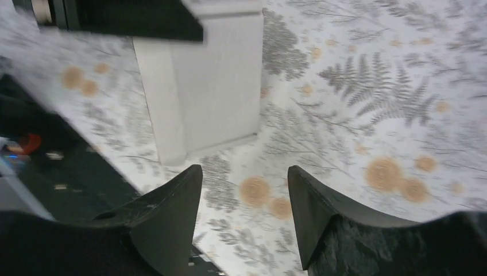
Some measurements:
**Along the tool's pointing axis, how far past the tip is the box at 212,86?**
Roughly 9.1 cm ahead of the tips.

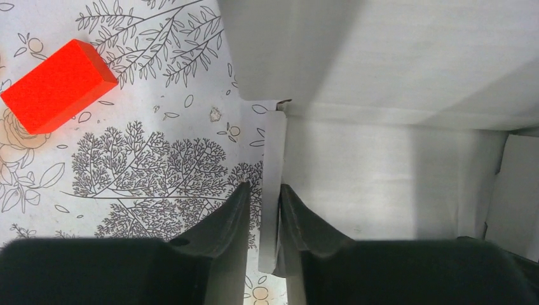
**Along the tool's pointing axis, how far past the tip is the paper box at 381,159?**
Roughly 1.2 cm ahead of the tips.

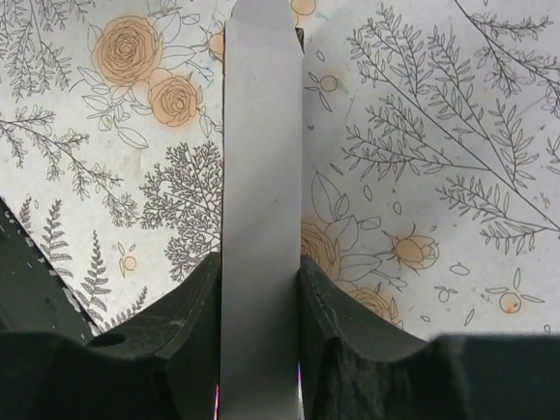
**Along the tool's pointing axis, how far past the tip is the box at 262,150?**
Roughly 1.2 cm ahead of the tips.

